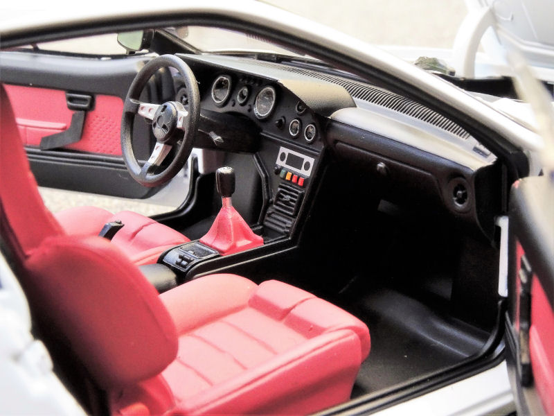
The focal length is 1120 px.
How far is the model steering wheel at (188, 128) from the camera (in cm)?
16.8
